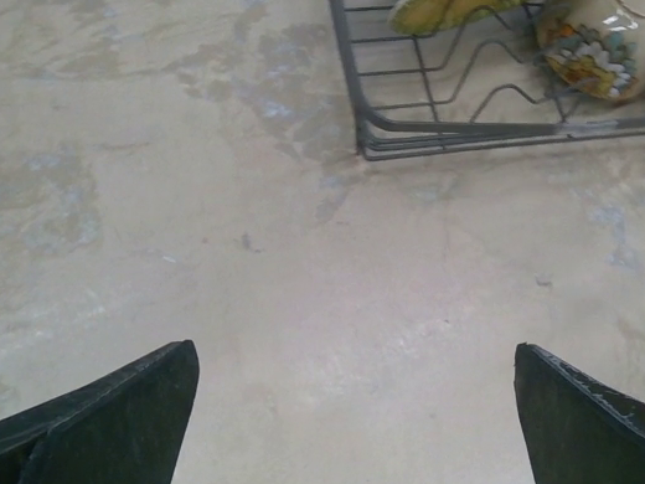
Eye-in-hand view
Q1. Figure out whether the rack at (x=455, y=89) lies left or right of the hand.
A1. I'm going with right.

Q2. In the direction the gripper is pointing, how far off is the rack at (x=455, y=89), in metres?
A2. 0.324 m in the pointing direction.

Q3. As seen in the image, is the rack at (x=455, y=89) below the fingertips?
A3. No.

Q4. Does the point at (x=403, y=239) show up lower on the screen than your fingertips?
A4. No.

